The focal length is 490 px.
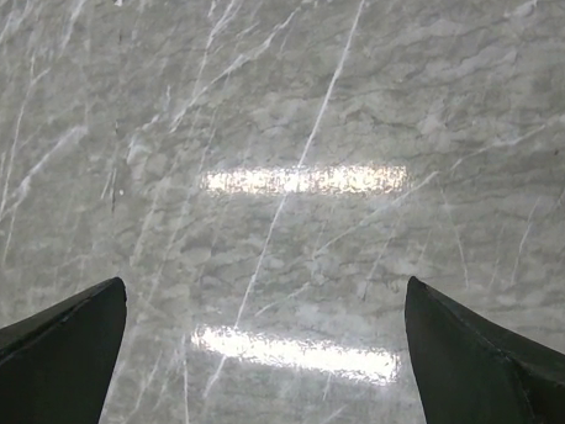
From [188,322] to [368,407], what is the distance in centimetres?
14.4

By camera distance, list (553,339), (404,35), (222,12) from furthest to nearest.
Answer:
1. (222,12)
2. (404,35)
3. (553,339)

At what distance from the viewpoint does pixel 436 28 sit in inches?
11.40

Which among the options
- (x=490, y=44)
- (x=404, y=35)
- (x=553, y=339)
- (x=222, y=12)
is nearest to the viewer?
(x=553, y=339)

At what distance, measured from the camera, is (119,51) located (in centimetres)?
40.2

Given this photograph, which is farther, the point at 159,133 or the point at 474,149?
the point at 159,133

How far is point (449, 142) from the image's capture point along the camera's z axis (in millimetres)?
282

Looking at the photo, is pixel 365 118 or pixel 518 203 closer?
pixel 518 203

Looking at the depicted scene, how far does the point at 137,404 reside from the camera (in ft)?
1.233

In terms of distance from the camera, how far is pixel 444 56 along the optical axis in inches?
11.28

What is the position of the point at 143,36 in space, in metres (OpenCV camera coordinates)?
(-0.111, -0.140, 0.391)

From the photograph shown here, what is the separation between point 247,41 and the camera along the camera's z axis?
347 millimetres

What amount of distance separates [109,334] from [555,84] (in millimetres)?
253

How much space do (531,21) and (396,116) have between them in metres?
0.086

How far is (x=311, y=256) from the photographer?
1.040 feet

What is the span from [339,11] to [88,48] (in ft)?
0.749

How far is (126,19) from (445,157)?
0.923 ft

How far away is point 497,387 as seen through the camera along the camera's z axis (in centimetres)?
8.3

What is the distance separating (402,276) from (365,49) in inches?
5.64

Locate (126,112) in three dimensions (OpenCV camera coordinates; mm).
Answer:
(-127, -80, 395)

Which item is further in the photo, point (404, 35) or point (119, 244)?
point (119, 244)

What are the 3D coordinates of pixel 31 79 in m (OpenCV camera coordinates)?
(-0.233, -0.123, 0.451)

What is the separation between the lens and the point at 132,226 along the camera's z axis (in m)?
0.386
